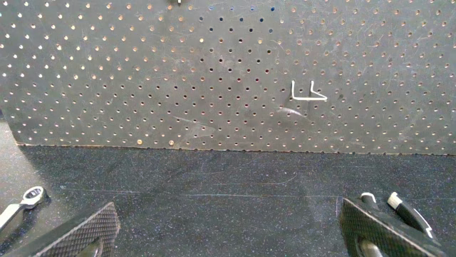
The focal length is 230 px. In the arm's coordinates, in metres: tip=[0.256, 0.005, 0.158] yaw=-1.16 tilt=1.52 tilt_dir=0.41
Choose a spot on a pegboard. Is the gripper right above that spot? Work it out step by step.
Pegboard: pixel (154, 74)
Where the gripper would land: below the picture
Gap right in the picture ≈ -0.114 m
Gap up in the picture ≈ 0.247 m
Picture right, in the arm's axes = (cos(yaw), sin(yaw)) = (cos(-1.16), sin(-1.16)) = (0.399, -0.917)
Picture up, in the arm's axes = (-sin(yaw), cos(yaw)) = (0.917, 0.399)
Move = gap right · picture right + gap up · picture up = -0.114 · (0.399, -0.917) + 0.247 · (0.917, 0.399) = (0.181, 0.203) m
Goal = tip + move = (0.256, 0.005) + (0.181, 0.203) = (0.437, 0.208) m
Distance to move = √(0.181² + 0.203²) = 0.272 m
Lined up (within 0.02 m)? 0.272 ≥ 0.02, so no
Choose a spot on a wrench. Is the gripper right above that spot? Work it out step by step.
Wrench: pixel (35, 195)
Where the gripper would land: below the picture
Gap right in the picture ≈ -0.235 m
Gap up in the picture ≈ 0.122 m
Picture right, in the arm's axes = (cos(yaw), sin(yaw)) = (cos(-1.16), sin(-1.16)) = (0.399, -0.917)
Picture up, in the arm's axes = (-sin(yaw), cos(yaw)) = (0.917, 0.399)
Move = gap right · picture right + gap up · picture up = -0.235 · (0.399, -0.917) + 0.122 · (0.917, 0.399) = (0.018, 0.264) m
Goal = tip + move = (0.256, 0.005) + (0.018, 0.264) = (0.274, 0.269) m
Distance to move = √(0.018² + 0.264²) = 0.265 m
Lined up (within 0.02 m)? 0.265 ≥ 0.02, so no
